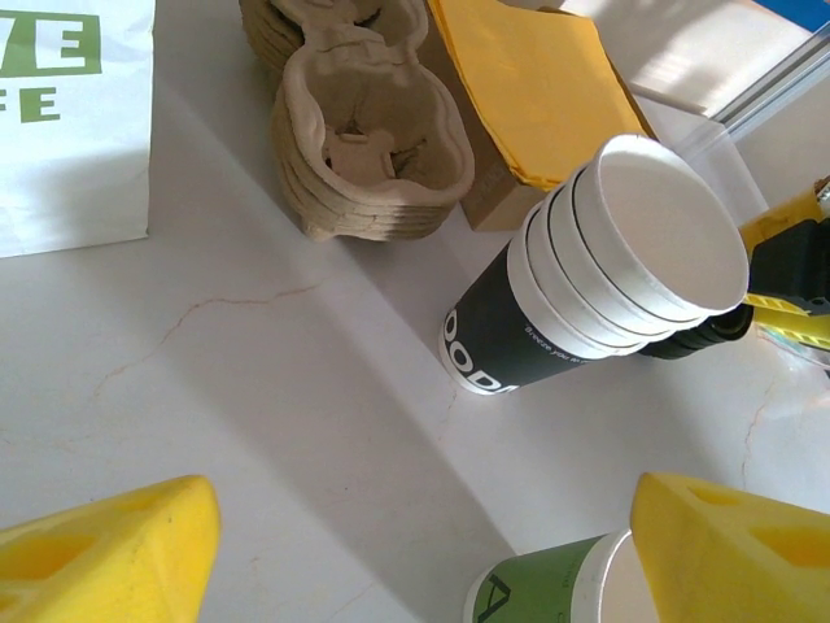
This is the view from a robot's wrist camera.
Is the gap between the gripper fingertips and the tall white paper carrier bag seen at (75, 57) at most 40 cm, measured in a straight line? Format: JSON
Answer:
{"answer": true}
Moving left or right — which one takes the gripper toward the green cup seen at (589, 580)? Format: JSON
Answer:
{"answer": "right"}
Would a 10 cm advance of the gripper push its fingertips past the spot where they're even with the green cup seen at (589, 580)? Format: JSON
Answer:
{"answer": true}
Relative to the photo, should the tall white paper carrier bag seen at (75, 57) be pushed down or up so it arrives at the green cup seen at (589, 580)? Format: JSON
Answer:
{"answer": "down"}
